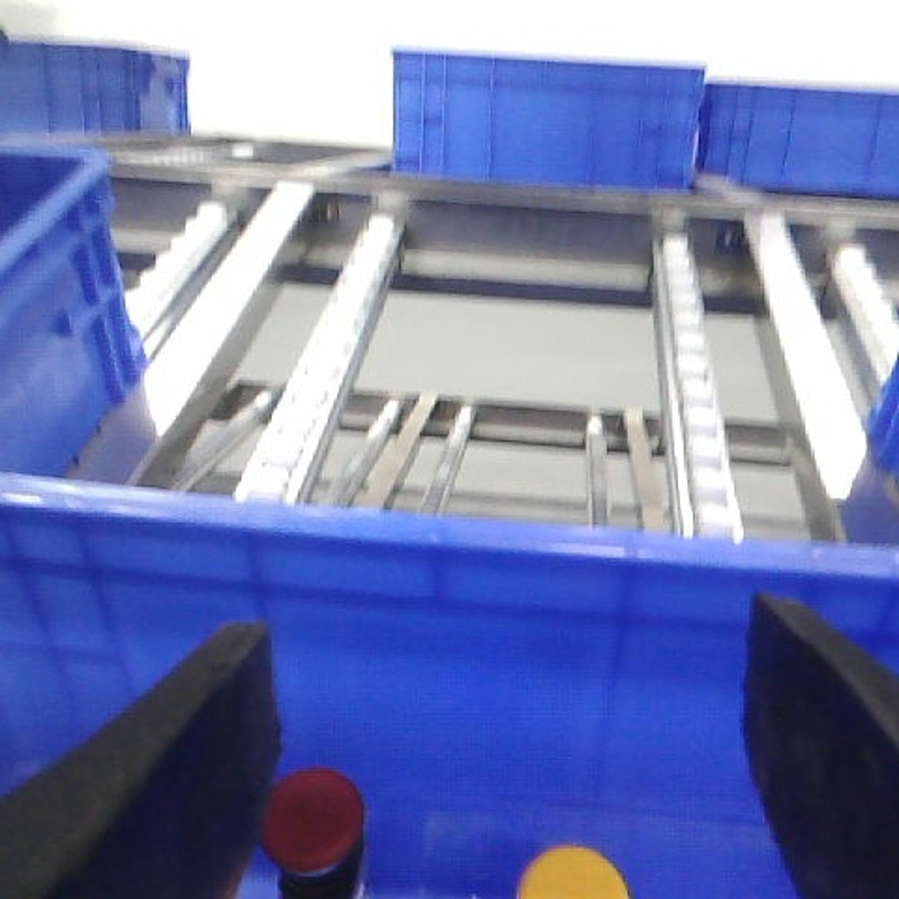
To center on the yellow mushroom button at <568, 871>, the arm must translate right.
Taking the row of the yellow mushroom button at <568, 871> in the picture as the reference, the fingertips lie above it.
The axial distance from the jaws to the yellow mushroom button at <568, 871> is 5.6 in.
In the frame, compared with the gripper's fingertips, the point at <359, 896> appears lower.
